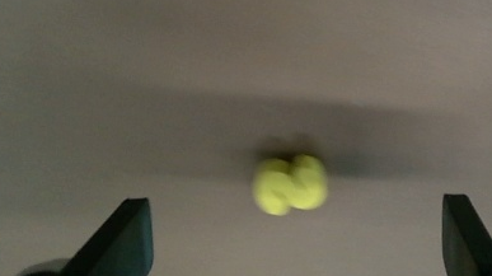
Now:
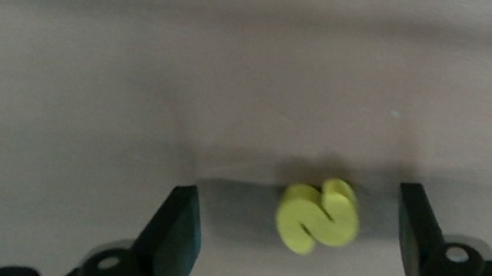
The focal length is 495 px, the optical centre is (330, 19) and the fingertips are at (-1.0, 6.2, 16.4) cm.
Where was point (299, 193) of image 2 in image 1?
[271, 166]
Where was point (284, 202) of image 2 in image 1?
[257, 174]
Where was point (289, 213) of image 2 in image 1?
[262, 182]
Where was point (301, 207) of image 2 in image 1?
[274, 178]
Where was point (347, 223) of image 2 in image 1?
[318, 191]
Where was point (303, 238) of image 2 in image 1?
[276, 202]
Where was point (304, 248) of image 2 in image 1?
[277, 211]
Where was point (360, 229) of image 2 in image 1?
[329, 194]
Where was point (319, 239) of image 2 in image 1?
[292, 204]
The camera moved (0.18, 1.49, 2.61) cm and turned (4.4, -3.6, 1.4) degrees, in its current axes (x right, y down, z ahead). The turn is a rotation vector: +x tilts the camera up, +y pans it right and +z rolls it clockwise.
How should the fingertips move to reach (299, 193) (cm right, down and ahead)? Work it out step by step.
In image 1: (271, 166)
Lens distortion: small
With the camera's turn undone = (271, 166) rotated by (-4.4, 3.6, -1.4) degrees = (305, 209)
Parallax in y = 209 - 193 = 16 px
Pixels from centre = 209 - 19 = 190 px
Depth = (focal length * move down - pixels from centre * move ahead) / parallax = (495 * 1.49 - 190 * 2.61) / 16 = (737.55 - 495.9) / 16 = 241.65 / 16 = 15.1 cm
Right of the camera = (x - centre x) * depth / focal length = (299 - 330) * 15.1 / 495 = -0.9 cm
Down from the camera = (y - centre y) * depth / focal length = (193 - 19) * 15.1 / 495 = 5.3 cm
From the fingertips = (right, down, depth) - fingertips = (-0.9, 5.3, 15.1) - (-1.0, 6.2, 16.4) = (0.1, -0.9, -1.3) cm
Between the fingers? yes
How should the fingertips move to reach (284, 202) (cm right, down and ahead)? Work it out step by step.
In image 1: (257, 174)
Lens distortion: small
With the camera's turn undone = (257, 174) rotated by (-4.4, 3.6, -1.4) degrees = (291, 217)
Parallax in y = 217 - 202 = 15 px
Pixels from centre = 217 - 19 = 198 px
Depth = (focal length * move down - pixels from centre * move ahead) / parallax = (495 * 1.49 - 198 * 2.61) / 15 = (737.55 - 516.78) / 15 = 220.77 / 15 = 14.7 cm
Right of the camera = (x - centre x) * depth / focal length = (284 - 330) * 14.7 / 495 = -1.4 cm
Down from the camera = (y - centre y) * depth / focal length = (202 - 19) * 14.7 / 495 = 5.4 cm
From the fingertips = (right, down, depth) - fingertips = (-1.4, 5.4, 14.7) - (-1.0, 6.2, 16.4) = (-0.4, -0.8, -1.7) cm
Between the fingers? yes
